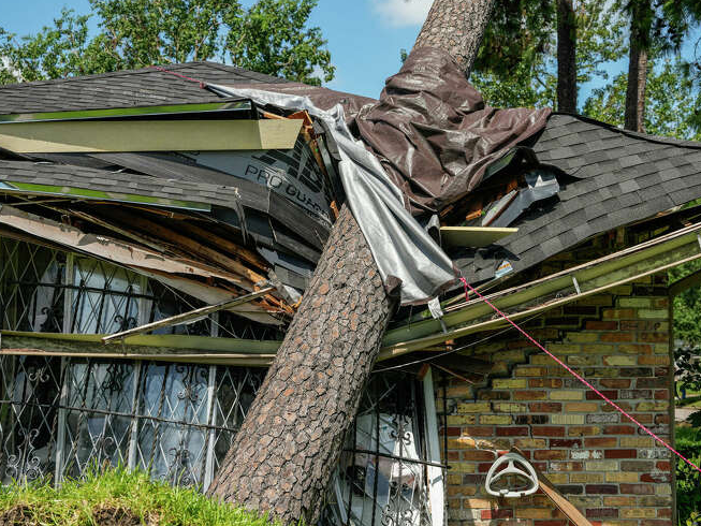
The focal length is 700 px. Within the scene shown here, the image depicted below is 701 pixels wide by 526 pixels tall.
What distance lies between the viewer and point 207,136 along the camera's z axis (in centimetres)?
461

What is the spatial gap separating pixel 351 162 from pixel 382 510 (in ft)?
7.49

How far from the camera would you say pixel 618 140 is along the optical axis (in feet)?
17.1

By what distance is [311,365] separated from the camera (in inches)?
146

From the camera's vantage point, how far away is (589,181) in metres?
4.76

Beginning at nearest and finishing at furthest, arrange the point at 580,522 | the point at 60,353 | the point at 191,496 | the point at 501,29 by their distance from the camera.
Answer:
the point at 191,496, the point at 60,353, the point at 580,522, the point at 501,29

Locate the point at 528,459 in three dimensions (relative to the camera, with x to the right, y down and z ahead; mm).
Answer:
(1279, 1413, 4955)

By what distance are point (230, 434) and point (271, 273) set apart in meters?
1.04

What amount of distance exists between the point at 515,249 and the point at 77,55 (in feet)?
77.5

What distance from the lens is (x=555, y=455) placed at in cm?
496

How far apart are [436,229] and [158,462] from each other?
87.6 inches

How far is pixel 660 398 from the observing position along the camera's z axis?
5006 mm

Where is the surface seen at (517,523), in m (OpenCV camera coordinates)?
(1.19, 1.85, 4.90)

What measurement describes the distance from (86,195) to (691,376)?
18.2 feet

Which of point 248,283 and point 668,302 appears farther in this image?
point 668,302

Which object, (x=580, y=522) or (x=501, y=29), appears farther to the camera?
(x=501, y=29)

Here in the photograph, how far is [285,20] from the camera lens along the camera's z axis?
2188 cm

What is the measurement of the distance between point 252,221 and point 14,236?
1.34 m

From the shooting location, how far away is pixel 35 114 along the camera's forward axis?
14.7 feet

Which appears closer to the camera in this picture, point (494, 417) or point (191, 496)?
point (191, 496)

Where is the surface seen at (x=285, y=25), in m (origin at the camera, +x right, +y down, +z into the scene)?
(-2.03, -7.41, 21.85)

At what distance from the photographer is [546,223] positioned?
14.9ft

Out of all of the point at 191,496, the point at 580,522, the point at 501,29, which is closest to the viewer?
the point at 191,496
